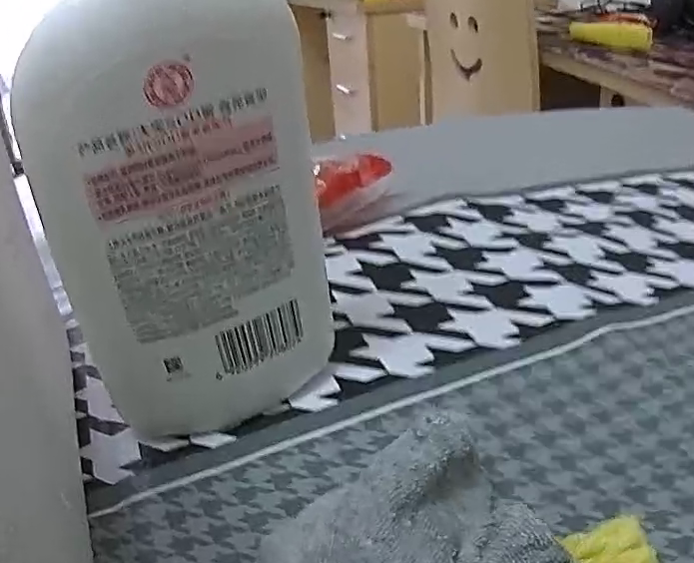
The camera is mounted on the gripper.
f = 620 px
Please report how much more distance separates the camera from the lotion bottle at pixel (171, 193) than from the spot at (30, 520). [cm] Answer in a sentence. Subtracting the depth of the spot at (30, 520) from that of the lotion bottle at pixel (171, 193) gives 3.8 centimetres.
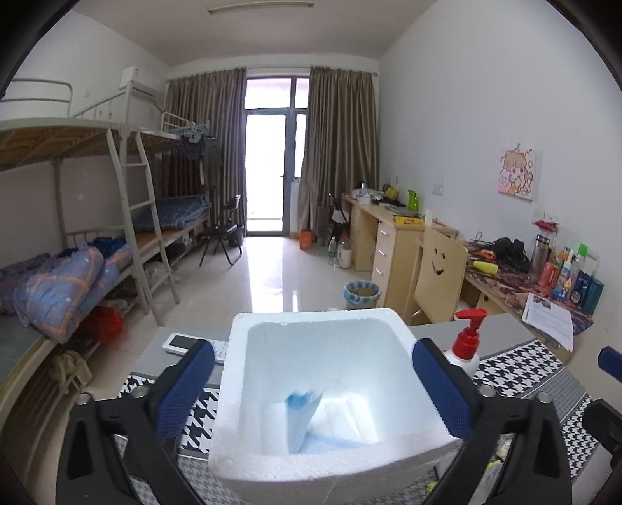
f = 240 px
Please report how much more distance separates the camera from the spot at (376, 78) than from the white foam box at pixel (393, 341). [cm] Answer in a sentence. Subtracting the depth of the white foam box at pixel (393, 341) from that of the spot at (376, 78) gives 255.4 centimetres.
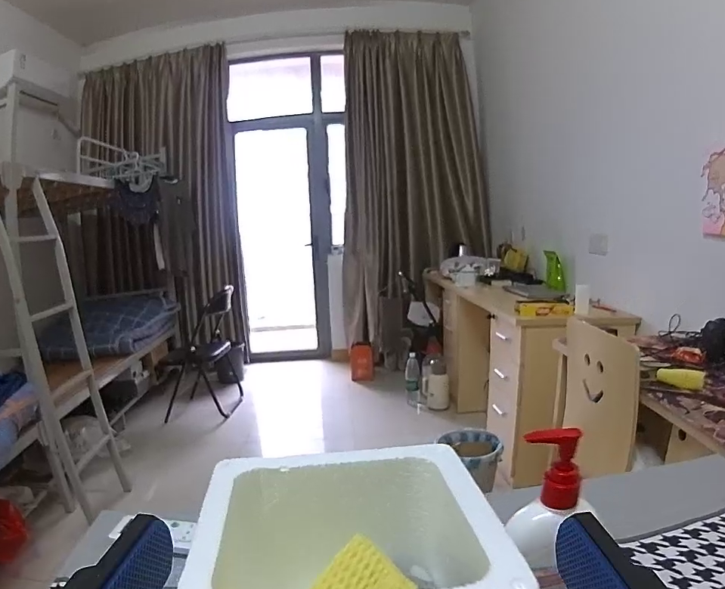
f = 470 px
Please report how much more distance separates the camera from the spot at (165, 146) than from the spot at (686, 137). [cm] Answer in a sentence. Subtracting the depth of the spot at (686, 137) from that of the spot at (165, 146) gives 217.7 centimetres.
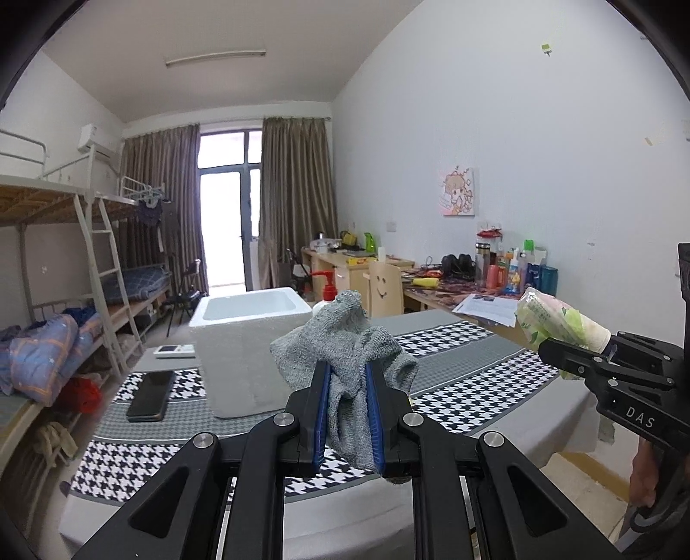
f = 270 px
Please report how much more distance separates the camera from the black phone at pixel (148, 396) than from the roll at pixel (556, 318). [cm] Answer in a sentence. Subtracting the depth of the roll at pixel (556, 318) from that of the black phone at pixel (148, 396) gives 22.8 centimetres.
